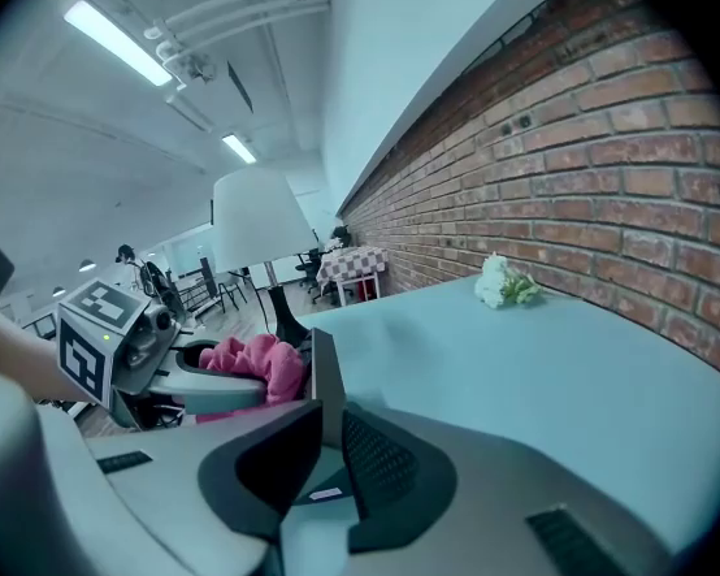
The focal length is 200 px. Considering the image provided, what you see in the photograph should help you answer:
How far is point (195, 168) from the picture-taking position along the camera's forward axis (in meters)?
3.075

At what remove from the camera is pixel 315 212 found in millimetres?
4309

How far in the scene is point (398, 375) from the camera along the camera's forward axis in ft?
0.915

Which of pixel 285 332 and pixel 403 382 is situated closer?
pixel 403 382

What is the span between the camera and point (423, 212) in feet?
3.355

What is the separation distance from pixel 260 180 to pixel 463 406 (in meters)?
0.456

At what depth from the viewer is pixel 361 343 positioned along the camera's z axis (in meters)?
0.378

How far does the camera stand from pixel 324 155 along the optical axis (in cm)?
335.4

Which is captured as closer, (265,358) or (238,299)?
(265,358)

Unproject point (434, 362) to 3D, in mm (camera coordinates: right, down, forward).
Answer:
(120, 115, 290)

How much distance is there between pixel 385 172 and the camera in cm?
133.9

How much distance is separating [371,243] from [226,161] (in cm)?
406.5

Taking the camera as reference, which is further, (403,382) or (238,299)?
(238,299)

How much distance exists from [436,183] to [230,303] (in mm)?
4660

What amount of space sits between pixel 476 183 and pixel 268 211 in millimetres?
687

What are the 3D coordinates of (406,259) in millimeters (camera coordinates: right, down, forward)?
(332, -206, 1395)

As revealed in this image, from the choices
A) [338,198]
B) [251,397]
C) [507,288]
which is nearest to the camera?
[251,397]

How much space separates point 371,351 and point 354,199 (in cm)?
262.9

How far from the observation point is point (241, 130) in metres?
2.346

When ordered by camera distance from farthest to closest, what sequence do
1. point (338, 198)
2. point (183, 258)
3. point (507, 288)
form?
point (183, 258)
point (338, 198)
point (507, 288)

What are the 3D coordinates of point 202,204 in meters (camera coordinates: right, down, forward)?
(-3.698, -2.070, 3.618)

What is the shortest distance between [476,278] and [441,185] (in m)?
0.472

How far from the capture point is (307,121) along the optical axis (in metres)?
2.767
